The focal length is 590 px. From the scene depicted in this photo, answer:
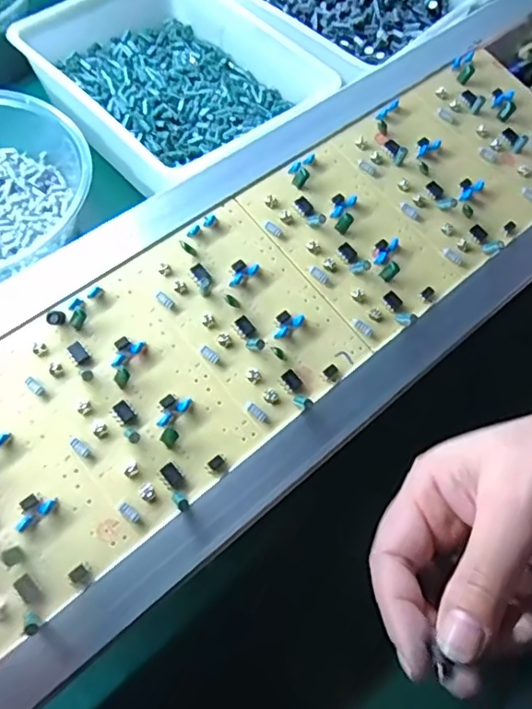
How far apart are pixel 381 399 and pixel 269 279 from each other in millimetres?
80

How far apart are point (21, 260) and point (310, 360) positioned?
0.189 m

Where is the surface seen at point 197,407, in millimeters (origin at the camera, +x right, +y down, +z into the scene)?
(-31, 23, 267)

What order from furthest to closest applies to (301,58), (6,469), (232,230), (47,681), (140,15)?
(140,15)
(301,58)
(232,230)
(6,469)
(47,681)

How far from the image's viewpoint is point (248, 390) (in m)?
0.272

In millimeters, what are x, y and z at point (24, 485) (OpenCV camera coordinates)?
(-99, 54, 246)

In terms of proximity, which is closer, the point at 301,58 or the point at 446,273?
the point at 446,273

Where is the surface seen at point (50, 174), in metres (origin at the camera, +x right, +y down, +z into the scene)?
(-0.142, -0.119, 0.387)

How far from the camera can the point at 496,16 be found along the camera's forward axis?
0.389 metres

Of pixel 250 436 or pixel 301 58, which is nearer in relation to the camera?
pixel 250 436

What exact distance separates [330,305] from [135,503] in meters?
0.130

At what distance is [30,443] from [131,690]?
0.454 ft

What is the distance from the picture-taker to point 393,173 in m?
0.326

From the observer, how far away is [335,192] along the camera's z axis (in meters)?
0.317

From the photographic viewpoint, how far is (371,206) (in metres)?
0.316

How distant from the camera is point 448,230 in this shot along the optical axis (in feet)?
1.039

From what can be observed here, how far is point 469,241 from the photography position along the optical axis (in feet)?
1.037

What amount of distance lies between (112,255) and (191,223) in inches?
1.66

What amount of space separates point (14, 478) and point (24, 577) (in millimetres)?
39

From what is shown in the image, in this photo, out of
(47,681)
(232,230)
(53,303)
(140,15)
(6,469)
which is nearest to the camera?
(47,681)

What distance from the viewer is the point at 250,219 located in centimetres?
30.4

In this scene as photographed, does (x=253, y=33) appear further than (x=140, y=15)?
No

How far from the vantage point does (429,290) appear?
11.78 inches
